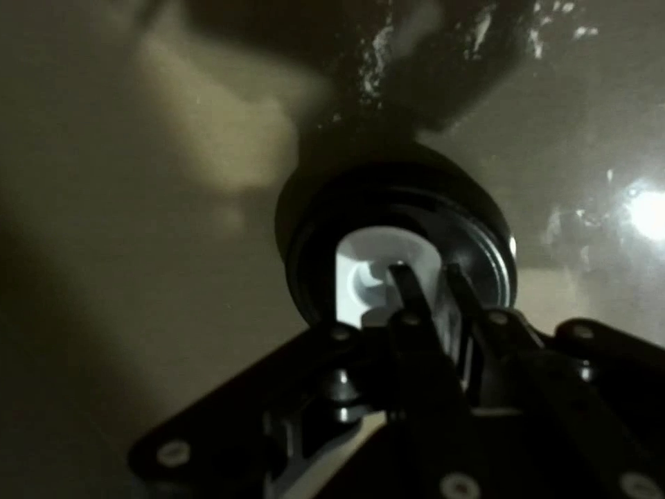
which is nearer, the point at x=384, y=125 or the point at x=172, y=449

point at x=172, y=449

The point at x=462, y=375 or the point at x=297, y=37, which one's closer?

point at x=462, y=375

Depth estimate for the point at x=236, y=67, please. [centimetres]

19.7

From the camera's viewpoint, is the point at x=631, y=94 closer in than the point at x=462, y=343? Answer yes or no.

no

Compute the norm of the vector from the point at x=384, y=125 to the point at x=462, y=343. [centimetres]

9.4

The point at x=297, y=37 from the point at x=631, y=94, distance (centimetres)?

11.7

